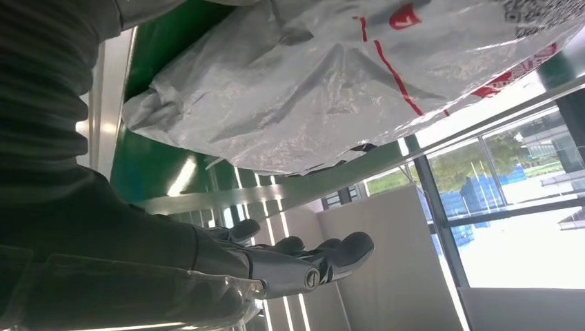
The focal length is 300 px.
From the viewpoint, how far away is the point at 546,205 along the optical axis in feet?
8.653

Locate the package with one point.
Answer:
(332, 82)

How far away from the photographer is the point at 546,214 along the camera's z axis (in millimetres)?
2660

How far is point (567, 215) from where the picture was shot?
2548 millimetres

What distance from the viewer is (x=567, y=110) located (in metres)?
2.450
